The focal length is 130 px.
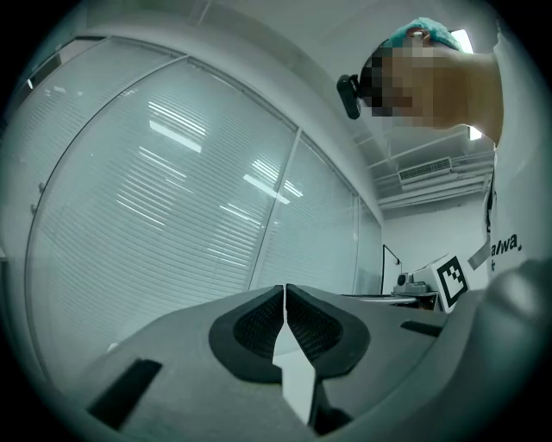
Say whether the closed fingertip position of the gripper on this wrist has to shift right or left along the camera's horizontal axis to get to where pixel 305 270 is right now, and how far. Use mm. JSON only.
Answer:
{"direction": "right", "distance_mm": 165}

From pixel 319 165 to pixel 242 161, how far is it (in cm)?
71.1

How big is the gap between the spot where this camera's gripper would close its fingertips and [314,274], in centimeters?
79.9

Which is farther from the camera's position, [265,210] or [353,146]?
[353,146]

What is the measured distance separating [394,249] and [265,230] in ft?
7.896

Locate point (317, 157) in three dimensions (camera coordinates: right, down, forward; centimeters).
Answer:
(35.7, -56.5, 107.1)

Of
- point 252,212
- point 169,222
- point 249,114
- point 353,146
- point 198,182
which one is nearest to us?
point 169,222

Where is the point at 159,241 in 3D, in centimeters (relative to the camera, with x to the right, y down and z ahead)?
(-43.5, 7.6, 37.7)

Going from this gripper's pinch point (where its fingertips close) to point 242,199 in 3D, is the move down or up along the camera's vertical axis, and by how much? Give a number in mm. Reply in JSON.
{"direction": "up", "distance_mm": 154}

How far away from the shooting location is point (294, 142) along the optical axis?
2.890 ft

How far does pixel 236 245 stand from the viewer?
0.561 m

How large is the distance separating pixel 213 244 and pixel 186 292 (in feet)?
0.718

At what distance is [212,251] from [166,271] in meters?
0.194

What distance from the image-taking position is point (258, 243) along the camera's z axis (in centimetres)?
62.4

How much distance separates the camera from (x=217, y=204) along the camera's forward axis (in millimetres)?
536

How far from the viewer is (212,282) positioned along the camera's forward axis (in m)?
0.472

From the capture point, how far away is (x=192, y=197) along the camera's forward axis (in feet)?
1.557

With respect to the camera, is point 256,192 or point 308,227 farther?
point 308,227

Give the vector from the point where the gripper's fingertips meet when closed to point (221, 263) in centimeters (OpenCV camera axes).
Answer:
(-24.6, 12.8, 39.8)

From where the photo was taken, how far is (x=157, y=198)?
388 mm

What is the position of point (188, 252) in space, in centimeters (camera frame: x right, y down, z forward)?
(-34.4, 12.3, 43.7)

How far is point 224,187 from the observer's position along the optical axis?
564mm

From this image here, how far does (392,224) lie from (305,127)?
230.9cm

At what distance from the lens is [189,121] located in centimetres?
47.7

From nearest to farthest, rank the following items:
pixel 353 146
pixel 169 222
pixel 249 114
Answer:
1. pixel 169 222
2. pixel 249 114
3. pixel 353 146

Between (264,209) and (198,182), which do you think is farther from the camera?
(264,209)

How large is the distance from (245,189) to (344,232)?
0.955m
